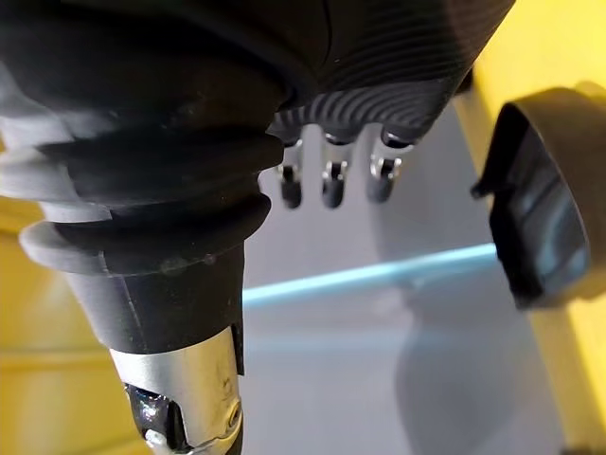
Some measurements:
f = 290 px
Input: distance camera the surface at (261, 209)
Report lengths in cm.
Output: 7.5 centimetres
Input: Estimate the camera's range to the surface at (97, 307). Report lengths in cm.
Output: 7.1 centimetres
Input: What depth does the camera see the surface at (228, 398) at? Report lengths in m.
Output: 0.098 metres
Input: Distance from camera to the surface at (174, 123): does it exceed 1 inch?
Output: yes
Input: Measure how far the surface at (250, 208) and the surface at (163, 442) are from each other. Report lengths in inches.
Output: 3.4 inches
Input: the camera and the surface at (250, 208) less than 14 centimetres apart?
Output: yes
